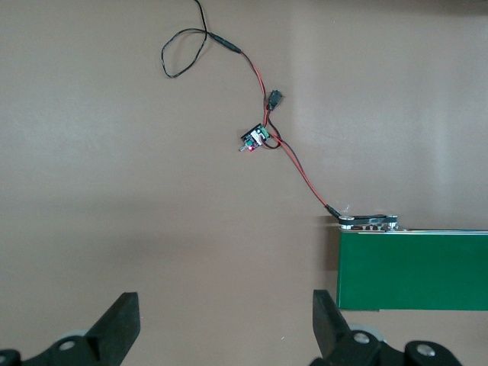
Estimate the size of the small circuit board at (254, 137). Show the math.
Real span ≈ 6.4 cm
Opposite edges: (239, 149), (265, 130)
Span in pixels = √((265 - 239)² + (149 - 130)²) = 32 px
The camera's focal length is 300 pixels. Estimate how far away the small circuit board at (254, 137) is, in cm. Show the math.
Distance = focal length × real span / span in pixels = 300 × 6.4 / 32 = 60.0 cm
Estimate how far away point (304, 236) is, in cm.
61.5
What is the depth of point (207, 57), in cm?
58.0
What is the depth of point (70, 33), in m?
0.572
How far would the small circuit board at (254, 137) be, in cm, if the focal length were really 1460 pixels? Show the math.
Distance = focal length × real span / span in pixels = 1460 × 6.4 / 32 = 292.0 cm
